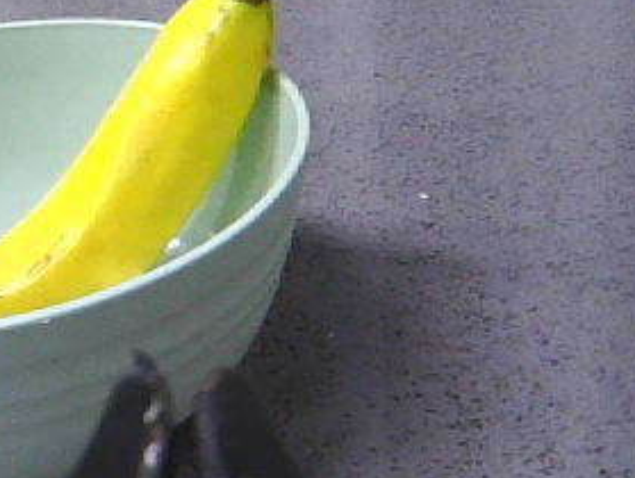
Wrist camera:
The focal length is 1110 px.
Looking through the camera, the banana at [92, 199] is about 35.2 centimetres away.
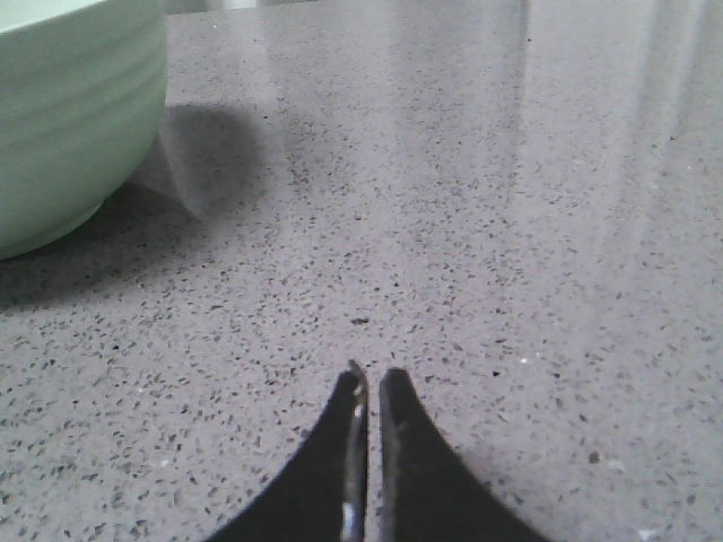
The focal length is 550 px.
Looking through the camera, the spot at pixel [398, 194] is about 25.9 centimetres away.
